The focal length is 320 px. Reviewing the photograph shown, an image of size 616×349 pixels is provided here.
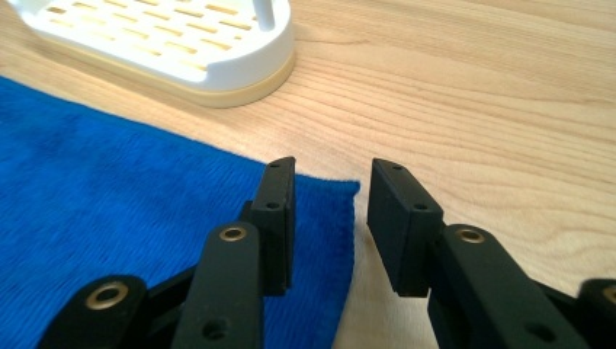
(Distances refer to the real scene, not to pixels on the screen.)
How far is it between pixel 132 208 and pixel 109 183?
1.8 centimetres

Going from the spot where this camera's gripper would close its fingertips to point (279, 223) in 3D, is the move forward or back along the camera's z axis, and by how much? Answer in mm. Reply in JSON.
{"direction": "back", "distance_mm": 40}

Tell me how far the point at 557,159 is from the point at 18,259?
0.21 m

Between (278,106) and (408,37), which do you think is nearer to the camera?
(278,106)

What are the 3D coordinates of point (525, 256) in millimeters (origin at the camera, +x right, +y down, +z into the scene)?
(74, 28, 107)

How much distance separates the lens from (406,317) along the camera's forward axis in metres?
0.10

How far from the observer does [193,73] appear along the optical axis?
139 mm

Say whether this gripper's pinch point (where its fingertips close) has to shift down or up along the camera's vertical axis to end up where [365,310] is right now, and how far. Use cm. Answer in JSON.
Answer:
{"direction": "down", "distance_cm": 3.7}

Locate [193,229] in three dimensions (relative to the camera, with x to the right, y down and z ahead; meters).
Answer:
(-0.042, 0.020, 0.118)

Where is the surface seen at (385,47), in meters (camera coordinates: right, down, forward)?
(0.041, -0.067, 0.165)

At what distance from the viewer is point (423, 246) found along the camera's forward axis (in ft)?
0.24

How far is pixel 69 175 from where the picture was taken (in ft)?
0.44

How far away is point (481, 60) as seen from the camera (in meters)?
0.16

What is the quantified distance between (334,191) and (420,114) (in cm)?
5.5

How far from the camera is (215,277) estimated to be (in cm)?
5.6

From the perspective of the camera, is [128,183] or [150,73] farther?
[150,73]

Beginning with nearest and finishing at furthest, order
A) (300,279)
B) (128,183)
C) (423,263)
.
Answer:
(423,263) < (300,279) < (128,183)

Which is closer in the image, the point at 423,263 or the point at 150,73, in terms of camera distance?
the point at 423,263

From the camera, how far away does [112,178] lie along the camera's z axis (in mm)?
131

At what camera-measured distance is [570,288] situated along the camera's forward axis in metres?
0.10

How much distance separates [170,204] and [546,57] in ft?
0.62

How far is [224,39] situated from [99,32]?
0.233ft

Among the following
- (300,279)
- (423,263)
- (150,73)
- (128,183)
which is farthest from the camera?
(150,73)

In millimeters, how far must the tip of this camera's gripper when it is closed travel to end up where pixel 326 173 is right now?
17

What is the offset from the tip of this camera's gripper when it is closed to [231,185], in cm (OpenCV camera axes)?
(-3.9, -0.2, 1.4)

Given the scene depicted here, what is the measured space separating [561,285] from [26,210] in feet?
0.65

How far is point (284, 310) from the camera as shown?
0.10m
